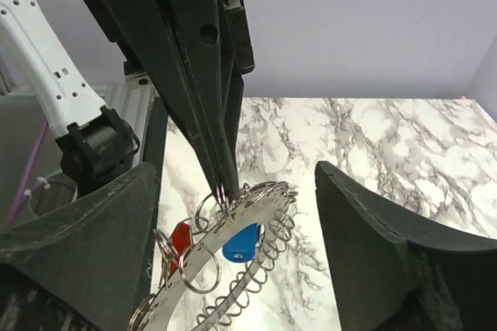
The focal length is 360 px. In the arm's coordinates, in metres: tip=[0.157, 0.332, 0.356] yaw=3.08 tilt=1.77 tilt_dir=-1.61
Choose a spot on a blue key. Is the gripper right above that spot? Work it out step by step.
Blue key: at (238, 250)
Where the gripper would land: (225, 234)
Gap right in the image ≈ 0.009 m
Gap up in the image ≈ 0.007 m (measured parallel to the ground, though from here the point appears below the landing spot)
Image right, in the arm's axes = (cos(yaw), sin(yaw)) = (cos(3.08), sin(3.08)) = (-0.998, 0.062)
Image up, in the arm's axes = (-sin(yaw), cos(yaw)) = (-0.062, -0.998)
Move = gap right * image right + gap up * image up = 0.009 * (-0.998, 0.062) + 0.007 * (-0.062, -0.998) = (-0.009, -0.006) m
New position = tip + move = (0.157, 0.332) + (-0.009, -0.006) = (0.148, 0.326) m
Length of the move = sqrt((-0.009)^2 + (-0.006)^2) = 0.011 m
Lined up (within 0.02 m)? 0.011 < 0.02, so yes
